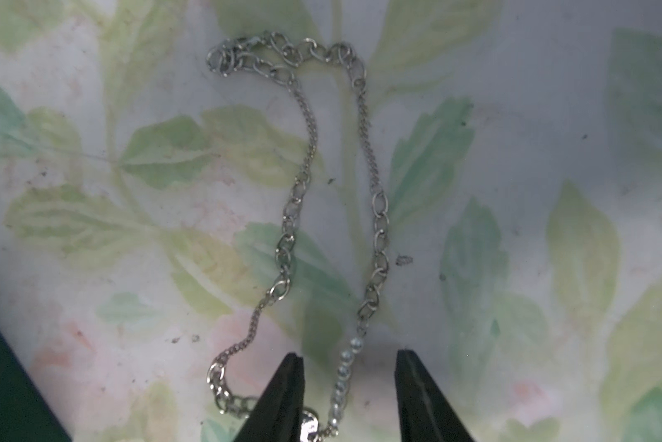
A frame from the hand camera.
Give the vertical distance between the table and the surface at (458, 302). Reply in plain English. Its height is 0 millimetres.
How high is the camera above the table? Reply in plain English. It's 95 millimetres up.
